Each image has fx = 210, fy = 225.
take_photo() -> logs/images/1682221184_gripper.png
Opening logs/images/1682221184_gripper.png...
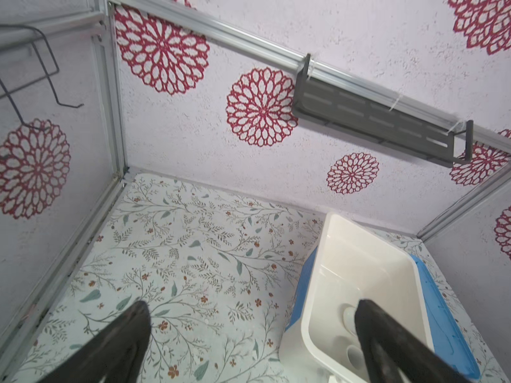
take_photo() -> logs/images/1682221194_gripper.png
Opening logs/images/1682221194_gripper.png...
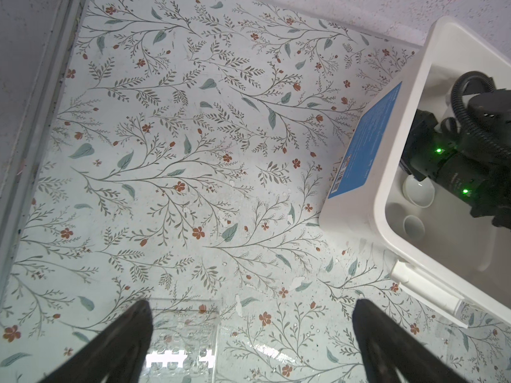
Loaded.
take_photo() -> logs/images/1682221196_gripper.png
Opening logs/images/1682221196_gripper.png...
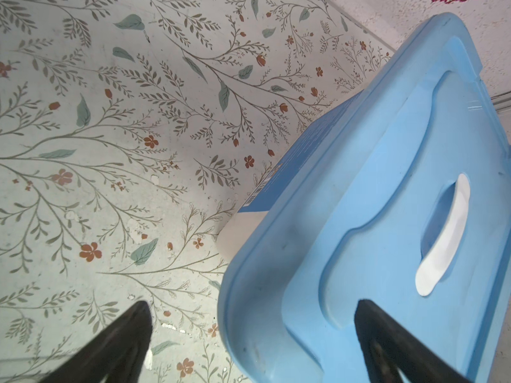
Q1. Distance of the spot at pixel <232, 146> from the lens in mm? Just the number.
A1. 299

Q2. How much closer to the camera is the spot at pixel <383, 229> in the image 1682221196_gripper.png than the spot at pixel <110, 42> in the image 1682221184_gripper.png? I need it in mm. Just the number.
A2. 330

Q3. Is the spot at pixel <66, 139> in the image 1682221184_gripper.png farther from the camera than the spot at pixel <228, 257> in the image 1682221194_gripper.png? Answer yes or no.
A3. Yes

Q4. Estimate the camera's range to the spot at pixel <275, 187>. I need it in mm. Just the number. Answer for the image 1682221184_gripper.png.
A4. 772

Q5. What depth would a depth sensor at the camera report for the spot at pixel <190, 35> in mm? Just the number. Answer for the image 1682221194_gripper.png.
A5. 401

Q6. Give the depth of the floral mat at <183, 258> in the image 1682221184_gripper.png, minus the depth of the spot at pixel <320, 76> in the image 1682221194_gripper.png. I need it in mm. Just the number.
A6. 85

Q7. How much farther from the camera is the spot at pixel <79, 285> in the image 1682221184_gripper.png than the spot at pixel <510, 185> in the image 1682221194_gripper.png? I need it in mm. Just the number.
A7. 200

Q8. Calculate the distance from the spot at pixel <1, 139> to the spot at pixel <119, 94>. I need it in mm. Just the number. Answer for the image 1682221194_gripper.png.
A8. 184

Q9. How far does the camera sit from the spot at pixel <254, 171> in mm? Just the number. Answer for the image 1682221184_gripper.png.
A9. 724

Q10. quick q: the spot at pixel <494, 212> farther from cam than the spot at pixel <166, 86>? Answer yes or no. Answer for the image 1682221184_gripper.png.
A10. Yes

